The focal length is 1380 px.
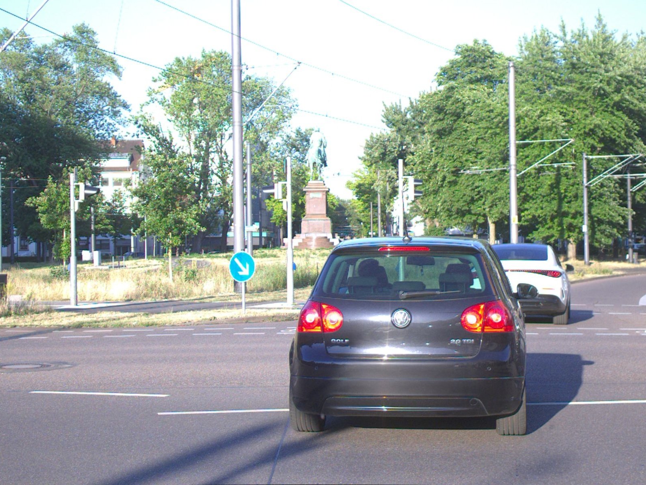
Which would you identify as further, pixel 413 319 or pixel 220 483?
pixel 413 319

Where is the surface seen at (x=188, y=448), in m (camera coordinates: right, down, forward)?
(-0.95, 1.44, 9.75)

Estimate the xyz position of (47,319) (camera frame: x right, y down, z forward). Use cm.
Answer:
(-549, 151, 2746)

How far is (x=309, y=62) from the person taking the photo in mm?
42302

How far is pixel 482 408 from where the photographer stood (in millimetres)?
9168

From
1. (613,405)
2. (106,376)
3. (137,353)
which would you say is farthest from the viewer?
(137,353)

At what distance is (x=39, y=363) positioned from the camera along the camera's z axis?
16760 mm

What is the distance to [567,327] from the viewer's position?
23617 mm

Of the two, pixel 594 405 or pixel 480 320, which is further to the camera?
pixel 594 405

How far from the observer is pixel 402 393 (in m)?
9.25

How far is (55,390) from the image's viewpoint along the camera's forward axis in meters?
13.7

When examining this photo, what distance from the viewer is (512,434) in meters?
9.54

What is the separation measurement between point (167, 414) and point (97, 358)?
576cm

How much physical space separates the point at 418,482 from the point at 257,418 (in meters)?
3.02

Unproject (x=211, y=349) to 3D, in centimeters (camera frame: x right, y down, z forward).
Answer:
(-149, 141, 1842)

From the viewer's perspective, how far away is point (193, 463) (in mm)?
9038

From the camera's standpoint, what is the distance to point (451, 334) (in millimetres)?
9230

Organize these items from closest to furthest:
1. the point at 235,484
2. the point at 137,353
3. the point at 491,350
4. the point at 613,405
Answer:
1. the point at 235,484
2. the point at 491,350
3. the point at 613,405
4. the point at 137,353

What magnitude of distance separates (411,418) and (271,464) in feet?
3.20

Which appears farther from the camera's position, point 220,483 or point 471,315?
point 471,315

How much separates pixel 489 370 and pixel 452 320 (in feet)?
1.36

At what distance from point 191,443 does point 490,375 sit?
222 cm

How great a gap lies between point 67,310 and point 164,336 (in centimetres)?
870
